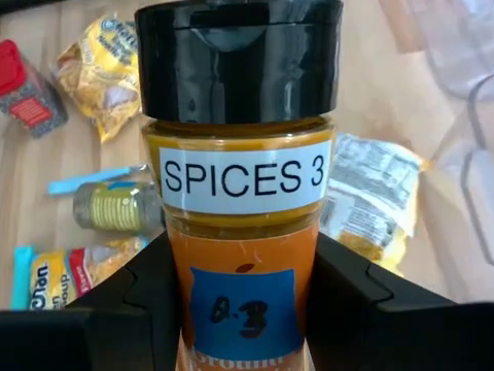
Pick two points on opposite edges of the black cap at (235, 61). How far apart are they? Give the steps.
Actual span ≈ 3.8 cm
Edge pixels: (139, 61), (337, 61)
Span in pixels = 337 - 139 = 198 px
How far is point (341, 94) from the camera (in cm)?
33.9
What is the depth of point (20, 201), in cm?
35.7
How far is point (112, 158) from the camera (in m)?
0.36
